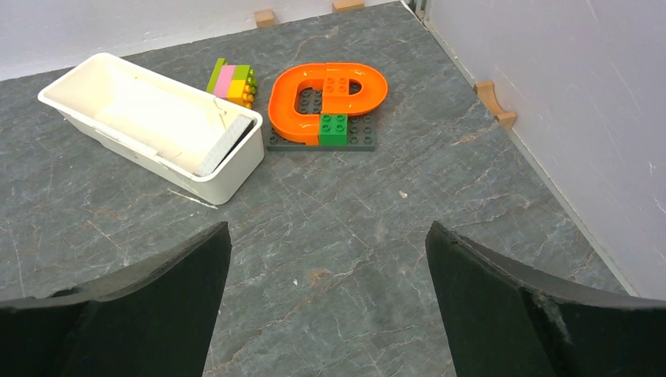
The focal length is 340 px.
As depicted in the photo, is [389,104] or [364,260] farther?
[389,104]

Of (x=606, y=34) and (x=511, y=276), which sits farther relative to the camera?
(x=606, y=34)

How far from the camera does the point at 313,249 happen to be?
334 mm

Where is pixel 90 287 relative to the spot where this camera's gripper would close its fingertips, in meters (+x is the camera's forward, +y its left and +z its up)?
(-0.071, 0.054, -0.006)

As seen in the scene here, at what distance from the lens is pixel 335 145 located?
1.288 feet

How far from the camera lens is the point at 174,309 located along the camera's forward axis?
0.314ft

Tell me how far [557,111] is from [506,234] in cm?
15.9

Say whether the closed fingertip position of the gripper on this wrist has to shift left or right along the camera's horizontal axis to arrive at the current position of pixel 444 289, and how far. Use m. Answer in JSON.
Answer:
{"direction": "right", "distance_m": 0.043}

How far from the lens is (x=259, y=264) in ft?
1.08

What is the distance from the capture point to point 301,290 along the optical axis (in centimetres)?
31.2

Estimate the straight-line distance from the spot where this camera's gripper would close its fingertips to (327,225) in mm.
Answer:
199

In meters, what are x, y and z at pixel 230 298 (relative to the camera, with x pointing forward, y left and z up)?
(0.311, 0.093, -0.100)

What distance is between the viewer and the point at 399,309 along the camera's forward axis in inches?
11.72

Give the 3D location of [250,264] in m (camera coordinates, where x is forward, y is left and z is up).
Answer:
(0.329, 0.078, -0.072)

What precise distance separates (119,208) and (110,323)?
361 mm

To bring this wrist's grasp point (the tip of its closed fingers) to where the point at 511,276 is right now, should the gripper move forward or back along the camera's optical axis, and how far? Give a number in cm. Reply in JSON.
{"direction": "back", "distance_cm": 6.4}

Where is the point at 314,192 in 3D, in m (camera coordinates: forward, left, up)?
(0.371, 0.018, -0.003)

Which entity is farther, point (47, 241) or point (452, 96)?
point (452, 96)

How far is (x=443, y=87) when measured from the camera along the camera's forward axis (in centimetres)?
45.2

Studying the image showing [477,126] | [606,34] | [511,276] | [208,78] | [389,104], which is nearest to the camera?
[511,276]

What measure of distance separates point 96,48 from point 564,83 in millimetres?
660

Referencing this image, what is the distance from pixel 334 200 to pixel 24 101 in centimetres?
48.5

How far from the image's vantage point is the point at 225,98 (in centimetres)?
41.9

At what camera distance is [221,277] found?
135 millimetres

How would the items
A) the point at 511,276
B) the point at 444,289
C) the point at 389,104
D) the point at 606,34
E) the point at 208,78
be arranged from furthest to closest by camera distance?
the point at 208,78 → the point at 389,104 → the point at 606,34 → the point at 444,289 → the point at 511,276

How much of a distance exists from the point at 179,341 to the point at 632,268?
406 mm

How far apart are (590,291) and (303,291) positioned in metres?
0.26
